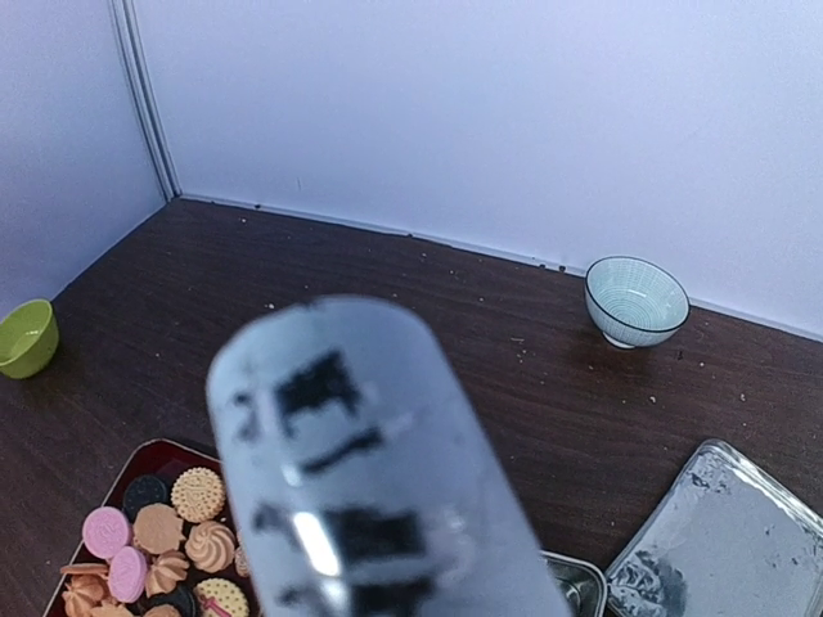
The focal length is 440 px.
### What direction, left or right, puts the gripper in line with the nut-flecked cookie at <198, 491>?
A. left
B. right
A.

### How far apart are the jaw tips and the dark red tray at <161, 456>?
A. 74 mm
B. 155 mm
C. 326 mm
C.

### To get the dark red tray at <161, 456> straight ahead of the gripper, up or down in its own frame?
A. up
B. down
B.

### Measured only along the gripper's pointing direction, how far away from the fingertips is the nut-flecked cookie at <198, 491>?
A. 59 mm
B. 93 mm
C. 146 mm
C.

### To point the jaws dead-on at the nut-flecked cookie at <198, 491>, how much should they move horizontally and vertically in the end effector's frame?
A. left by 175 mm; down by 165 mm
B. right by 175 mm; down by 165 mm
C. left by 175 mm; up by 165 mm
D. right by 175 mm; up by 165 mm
A.

